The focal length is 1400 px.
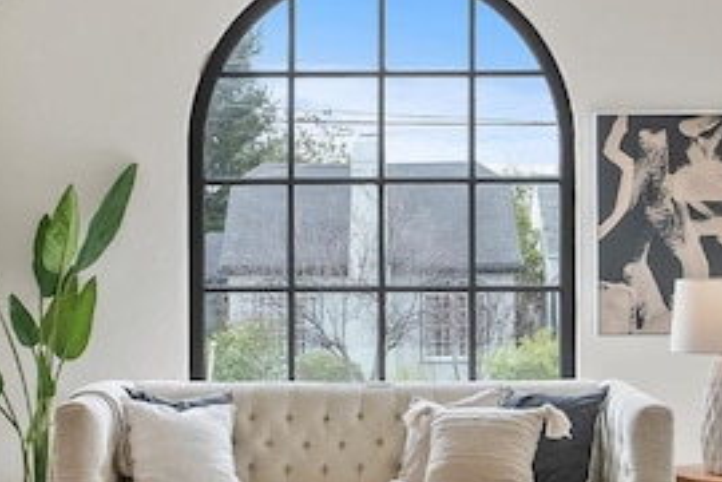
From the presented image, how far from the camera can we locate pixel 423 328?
6.72 metres

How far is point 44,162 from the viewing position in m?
6.65

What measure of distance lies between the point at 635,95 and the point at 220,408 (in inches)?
100

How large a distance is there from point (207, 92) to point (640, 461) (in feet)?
9.77

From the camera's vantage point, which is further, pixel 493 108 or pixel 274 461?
pixel 493 108

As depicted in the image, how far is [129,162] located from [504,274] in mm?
1861

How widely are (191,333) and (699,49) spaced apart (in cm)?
275

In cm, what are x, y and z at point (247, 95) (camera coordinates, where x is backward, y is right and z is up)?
(-676, -55, 70)

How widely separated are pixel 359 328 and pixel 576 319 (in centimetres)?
103

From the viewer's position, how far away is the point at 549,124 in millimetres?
6721

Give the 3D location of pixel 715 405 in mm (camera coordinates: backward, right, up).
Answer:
(-5357, 1359, -631)

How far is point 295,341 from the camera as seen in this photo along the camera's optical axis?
265 inches

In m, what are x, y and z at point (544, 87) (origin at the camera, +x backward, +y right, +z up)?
(-6.72, 0.88, 0.74)

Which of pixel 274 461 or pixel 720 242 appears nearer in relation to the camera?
pixel 274 461

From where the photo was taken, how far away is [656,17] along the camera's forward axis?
6605mm

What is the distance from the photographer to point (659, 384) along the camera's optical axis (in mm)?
6544

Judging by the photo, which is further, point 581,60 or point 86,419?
point 581,60

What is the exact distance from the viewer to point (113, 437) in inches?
201

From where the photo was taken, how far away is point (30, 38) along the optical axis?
668cm

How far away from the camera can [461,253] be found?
6.72m

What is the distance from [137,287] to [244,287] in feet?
1.67
